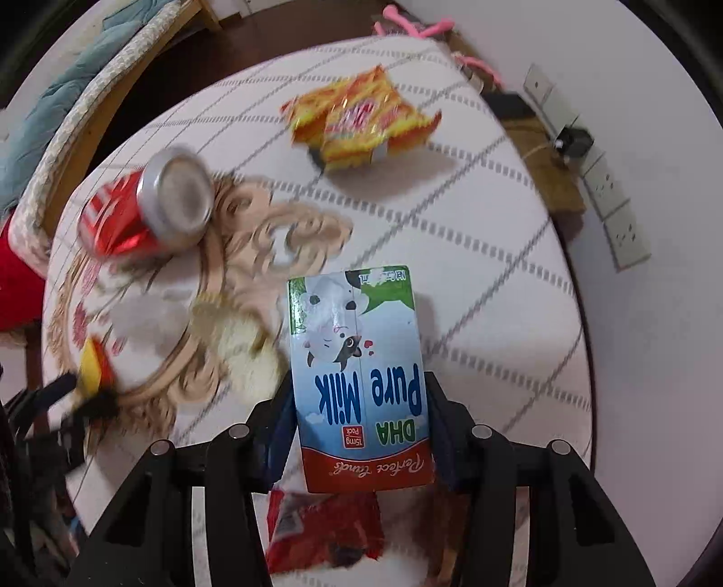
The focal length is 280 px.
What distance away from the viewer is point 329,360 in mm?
95

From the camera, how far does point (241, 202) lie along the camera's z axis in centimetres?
15.5

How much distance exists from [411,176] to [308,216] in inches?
2.42

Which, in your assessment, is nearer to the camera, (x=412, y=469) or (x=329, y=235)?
(x=412, y=469)

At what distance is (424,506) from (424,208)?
6.09 inches

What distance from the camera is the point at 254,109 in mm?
172

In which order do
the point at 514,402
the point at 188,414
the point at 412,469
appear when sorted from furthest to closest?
the point at 188,414 → the point at 514,402 → the point at 412,469

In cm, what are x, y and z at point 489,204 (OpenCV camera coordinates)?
(7.1, -5.6, 13.4)

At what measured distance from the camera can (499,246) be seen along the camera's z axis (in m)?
0.13

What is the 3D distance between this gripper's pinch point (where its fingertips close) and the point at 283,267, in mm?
72

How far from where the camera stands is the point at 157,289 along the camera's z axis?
6.09 inches

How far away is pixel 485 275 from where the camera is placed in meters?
0.13

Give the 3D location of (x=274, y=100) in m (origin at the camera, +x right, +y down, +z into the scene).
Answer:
(-0.067, -0.165, 0.171)

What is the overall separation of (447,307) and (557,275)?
2.68 inches

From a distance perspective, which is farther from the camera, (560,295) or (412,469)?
(560,295)

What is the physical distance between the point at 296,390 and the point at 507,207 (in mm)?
140

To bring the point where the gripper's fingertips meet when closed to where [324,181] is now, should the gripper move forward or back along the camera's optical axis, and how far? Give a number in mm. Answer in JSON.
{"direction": "forward", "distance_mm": 20}

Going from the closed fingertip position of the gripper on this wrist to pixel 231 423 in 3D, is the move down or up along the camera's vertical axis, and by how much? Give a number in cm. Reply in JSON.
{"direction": "down", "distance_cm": 2.8}

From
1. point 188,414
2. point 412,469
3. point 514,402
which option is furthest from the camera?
point 188,414

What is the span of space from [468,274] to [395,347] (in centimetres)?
6.2

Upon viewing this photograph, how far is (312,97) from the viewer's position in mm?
129

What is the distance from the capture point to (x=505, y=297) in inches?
4.93

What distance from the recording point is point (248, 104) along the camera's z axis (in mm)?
175

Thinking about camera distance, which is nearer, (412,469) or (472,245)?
(412,469)

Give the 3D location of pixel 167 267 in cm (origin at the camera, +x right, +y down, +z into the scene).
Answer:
(-13.0, -2.7, 15.6)

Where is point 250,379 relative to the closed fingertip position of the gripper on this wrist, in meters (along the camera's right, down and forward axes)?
(-0.057, 0.000, 0.003)

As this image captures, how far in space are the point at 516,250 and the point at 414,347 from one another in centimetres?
8.4
